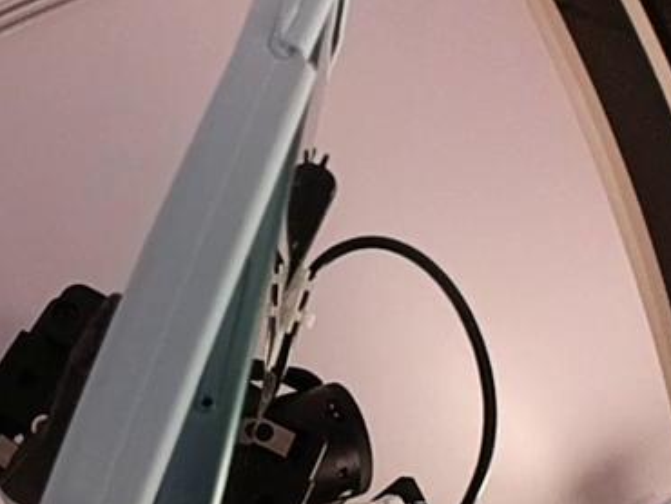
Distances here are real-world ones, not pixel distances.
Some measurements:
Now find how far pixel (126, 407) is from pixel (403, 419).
76.4 centimeters
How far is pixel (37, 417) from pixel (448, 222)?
69.6 centimeters
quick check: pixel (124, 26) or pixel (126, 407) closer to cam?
pixel (126, 407)
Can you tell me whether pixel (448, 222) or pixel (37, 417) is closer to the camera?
pixel (37, 417)
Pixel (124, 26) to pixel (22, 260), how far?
33.3 centimeters
